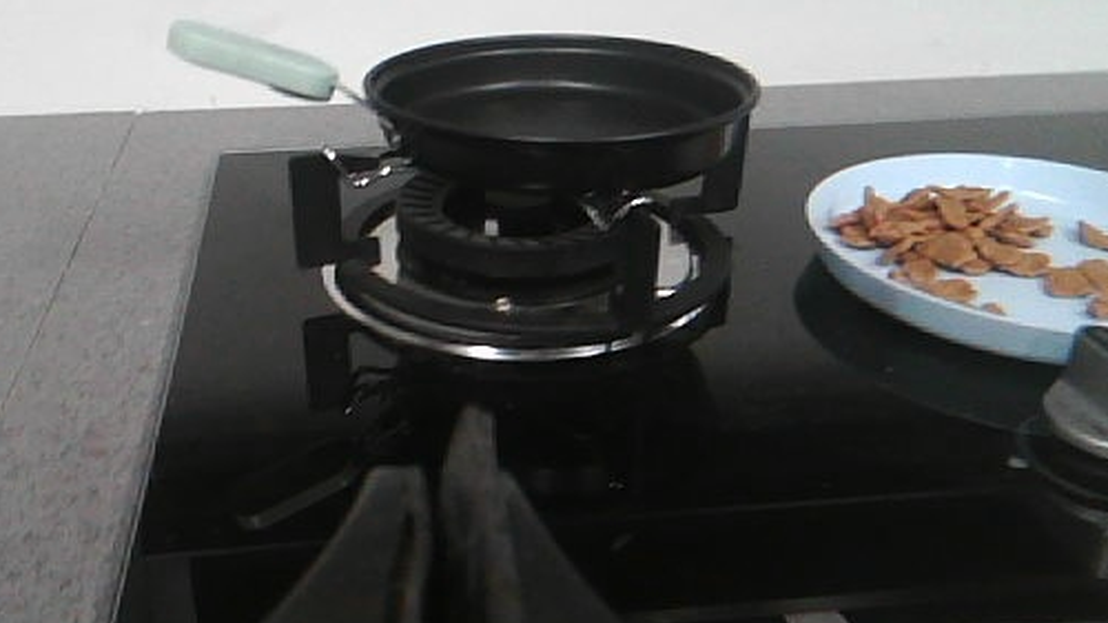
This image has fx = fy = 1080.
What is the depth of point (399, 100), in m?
0.48
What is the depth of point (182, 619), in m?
0.30
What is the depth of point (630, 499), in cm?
34.5
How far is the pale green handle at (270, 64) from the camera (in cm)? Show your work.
Real size ≈ 6.3 cm
Edge pixels: (170, 34), (335, 84)
Size in pixels = √((335 − 170)² + (84 − 34)²) = 172 px
Depth = focal length × real size / size in pixels = 1080 × 6.3 / 172 = 39.6 cm
